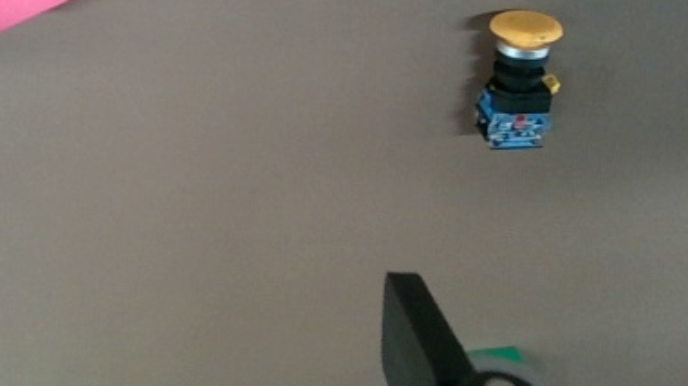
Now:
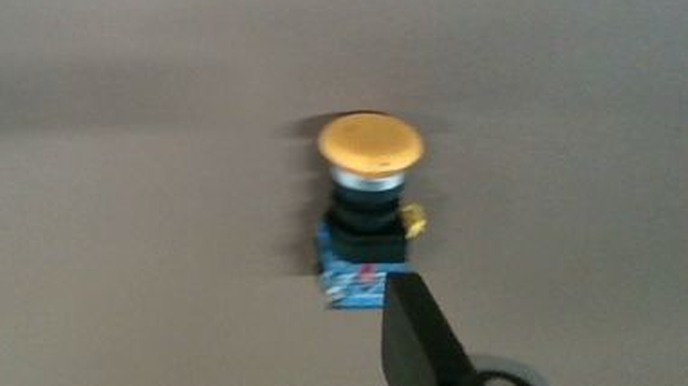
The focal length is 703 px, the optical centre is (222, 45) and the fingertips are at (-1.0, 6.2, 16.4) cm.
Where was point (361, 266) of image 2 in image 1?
[516, 116]
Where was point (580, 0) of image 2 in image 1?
out of view
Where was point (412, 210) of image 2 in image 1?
[551, 77]
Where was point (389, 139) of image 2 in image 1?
[538, 24]
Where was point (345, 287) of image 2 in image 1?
[504, 133]
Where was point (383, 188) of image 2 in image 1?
[534, 57]
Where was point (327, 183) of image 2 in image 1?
[491, 57]
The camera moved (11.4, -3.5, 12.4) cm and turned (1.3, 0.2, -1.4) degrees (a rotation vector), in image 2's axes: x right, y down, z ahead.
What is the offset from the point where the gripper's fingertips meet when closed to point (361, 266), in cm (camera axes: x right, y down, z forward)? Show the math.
In image 1: (516, 116)
Lens distortion: small
With the camera's turn undone = (516, 116) rotated by (-1.3, -0.2, 1.4) degrees = (512, 139)
Parallax in x = 512 - 361 = 151 px
Pixels from centre = 512 - 222 = 290 px
Depth = (focal length * move right - pixels from centre * move ahead) / parallax = (703 * 11.4 - 290 * 12.4) / 151 = (8014.2 - 3596) / 151 = 4418.2 / 151 = 29.3 cm
Right of the camera = (x - centre x) * depth / focal length = (361 - 222) * 29.3 / 703 = 5.8 cm
Down from the camera = (y - centre y) * depth / focal length = (266 - 45) * 29.3 / 703 = 9.2 cm
Offset = (right, down, depth) - fingertips = (5.8, 9.2, 29.3) - (-1.0, 6.2, 16.4) = (6.8, 3.0, 12.9) cm
Between the fingers? no
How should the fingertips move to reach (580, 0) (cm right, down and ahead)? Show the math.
In image 1: out of view, so can't triangulate
Depth ~ 27.7 cm
Right of the camera = (x - centre x) * depth / focal length = (580 - 222) * 27.7 / 703 = 14.1 cm
Down from the camera = (y - centre y) * depth / focal length = (0 - 45) * 27.7 / 703 = -1.8 cm
Offset = (right, down, depth) - fingertips = (14.1, -1.8, 27.7) - (-1.0, 6.2, 16.4) = (15.1, -8.0, 11.3) cm
Between the fingers? no
